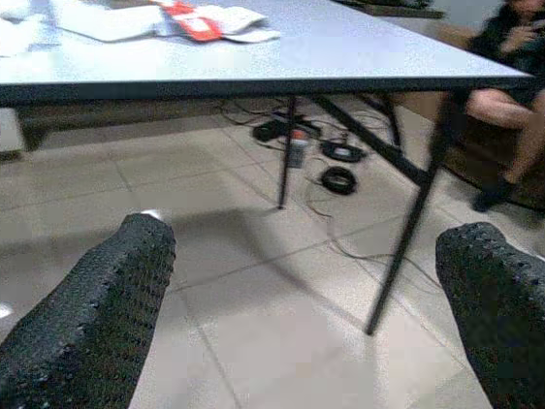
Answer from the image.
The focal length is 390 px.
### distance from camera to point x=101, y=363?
0.065 m.

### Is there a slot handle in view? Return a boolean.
False

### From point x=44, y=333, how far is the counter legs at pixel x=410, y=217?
0.814 m.

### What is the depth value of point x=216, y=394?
0.851 m.

